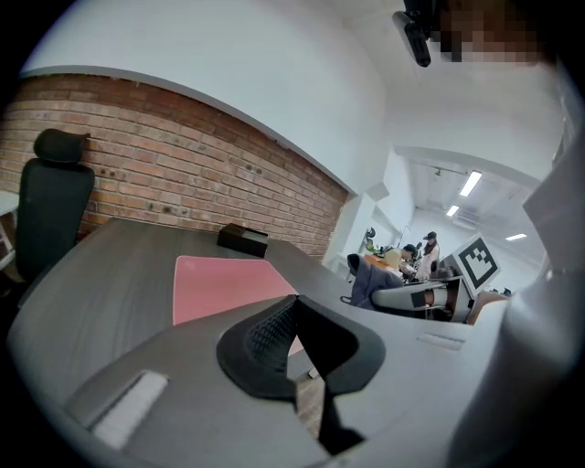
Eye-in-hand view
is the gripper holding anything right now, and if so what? No, nothing held
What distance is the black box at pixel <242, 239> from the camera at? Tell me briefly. It's about 649mm away.
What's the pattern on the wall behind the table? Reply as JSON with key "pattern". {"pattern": "brick"}
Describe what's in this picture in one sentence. A fisheye view over a black gripper shows a grey table with a pink mat and a black box on it, an office chair to the left, and people in the background of a bright room.
